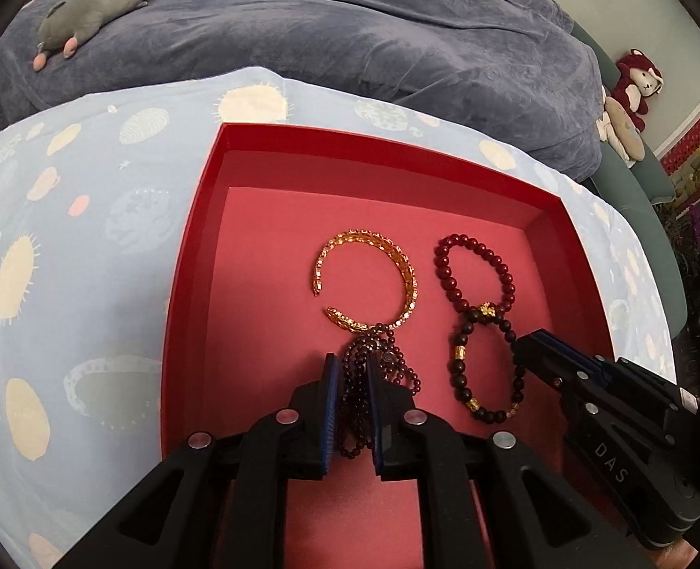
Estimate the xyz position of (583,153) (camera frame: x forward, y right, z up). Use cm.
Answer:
(72.5, 86.4, 49.0)

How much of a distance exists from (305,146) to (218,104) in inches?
5.08

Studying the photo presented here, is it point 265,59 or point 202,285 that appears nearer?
point 202,285

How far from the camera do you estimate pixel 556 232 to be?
0.183 metres

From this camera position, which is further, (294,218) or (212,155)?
(294,218)

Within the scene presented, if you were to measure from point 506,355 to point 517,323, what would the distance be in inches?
1.08

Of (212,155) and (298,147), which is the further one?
(298,147)

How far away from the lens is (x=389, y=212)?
7.15 inches

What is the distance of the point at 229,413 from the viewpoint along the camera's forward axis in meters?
0.111

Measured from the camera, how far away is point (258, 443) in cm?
6.3

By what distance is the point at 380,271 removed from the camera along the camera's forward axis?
162 mm

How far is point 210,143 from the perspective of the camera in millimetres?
172

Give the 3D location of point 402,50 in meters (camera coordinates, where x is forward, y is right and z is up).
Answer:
(0.506, 0.121, 0.549)

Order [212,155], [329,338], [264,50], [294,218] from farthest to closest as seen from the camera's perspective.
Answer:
[264,50], [294,218], [329,338], [212,155]

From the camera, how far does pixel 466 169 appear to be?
159mm

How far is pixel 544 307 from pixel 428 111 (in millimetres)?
640

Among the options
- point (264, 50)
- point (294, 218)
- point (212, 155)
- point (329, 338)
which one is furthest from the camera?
point (264, 50)

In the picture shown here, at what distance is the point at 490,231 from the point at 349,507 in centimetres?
20.7

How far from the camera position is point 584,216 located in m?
0.295

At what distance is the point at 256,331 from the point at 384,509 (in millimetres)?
109

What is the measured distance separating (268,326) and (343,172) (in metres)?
0.095

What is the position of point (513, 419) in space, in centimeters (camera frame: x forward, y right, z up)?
(14.6, 10.3, -8.4)

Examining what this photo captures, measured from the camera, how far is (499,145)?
0.277 meters
